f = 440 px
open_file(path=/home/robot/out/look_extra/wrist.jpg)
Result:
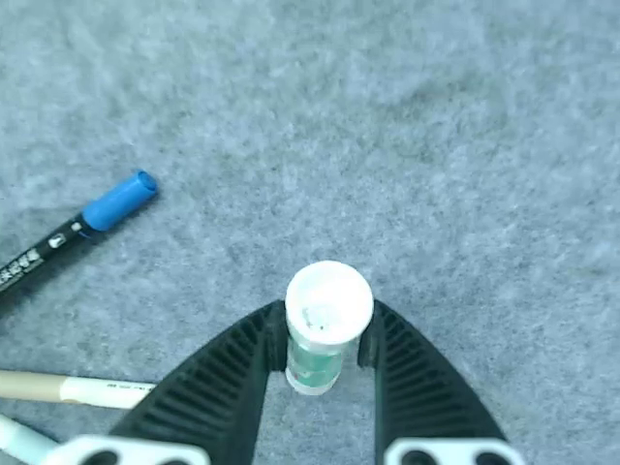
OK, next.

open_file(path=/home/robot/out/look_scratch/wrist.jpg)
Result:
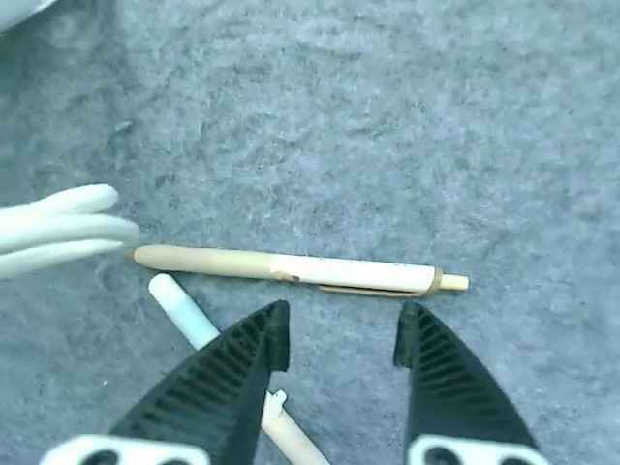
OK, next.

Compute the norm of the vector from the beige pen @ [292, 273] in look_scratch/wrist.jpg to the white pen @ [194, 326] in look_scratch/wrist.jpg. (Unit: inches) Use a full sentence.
Measured point to point, the beige pen @ [292, 273] in look_scratch/wrist.jpg and the white pen @ [194, 326] in look_scratch/wrist.jpg are 2.0 inches apart.

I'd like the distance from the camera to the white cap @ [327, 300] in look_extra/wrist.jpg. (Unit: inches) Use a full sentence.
Seen from the camera, the white cap @ [327, 300] in look_extra/wrist.jpg lies at a depth of 4.5 inches.

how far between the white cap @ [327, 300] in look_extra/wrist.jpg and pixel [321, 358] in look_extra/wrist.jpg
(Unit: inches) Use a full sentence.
Between the white cap @ [327, 300] in look_extra/wrist.jpg and pixel [321, 358] in look_extra/wrist.jpg, the distance is 0.7 inches.

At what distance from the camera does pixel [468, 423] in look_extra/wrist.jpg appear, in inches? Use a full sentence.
The range from the camera to pixel [468, 423] in look_extra/wrist.jpg is 3.2 inches.

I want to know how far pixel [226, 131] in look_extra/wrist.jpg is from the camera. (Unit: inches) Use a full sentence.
Relative to the camera, pixel [226, 131] in look_extra/wrist.jpg sits at a depth of 5.6 inches.

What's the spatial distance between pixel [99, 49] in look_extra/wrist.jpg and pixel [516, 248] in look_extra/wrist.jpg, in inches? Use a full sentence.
The 3D distance between pixel [99, 49] in look_extra/wrist.jpg and pixel [516, 248] in look_extra/wrist.jpg comes to 6.0 inches.

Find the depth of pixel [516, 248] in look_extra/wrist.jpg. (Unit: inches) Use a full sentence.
Seen from the camera, pixel [516, 248] in look_extra/wrist.jpg lies at a depth of 6.0 inches.

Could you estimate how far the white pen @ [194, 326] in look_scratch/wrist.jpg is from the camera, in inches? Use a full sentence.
The range from the camera to the white pen @ [194, 326] in look_scratch/wrist.jpg is 7.5 inches.

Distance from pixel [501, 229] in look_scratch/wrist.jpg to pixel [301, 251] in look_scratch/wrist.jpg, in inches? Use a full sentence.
The direct distance between pixel [301, 251] in look_scratch/wrist.jpg and pixel [501, 229] in look_scratch/wrist.jpg works out to 3.1 inches.

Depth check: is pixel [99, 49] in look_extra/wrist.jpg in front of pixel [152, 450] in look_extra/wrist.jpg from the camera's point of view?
No.

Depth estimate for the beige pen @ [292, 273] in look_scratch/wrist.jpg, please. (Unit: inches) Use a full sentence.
The beige pen @ [292, 273] in look_scratch/wrist.jpg has a depth from the camera of 7.0 inches.

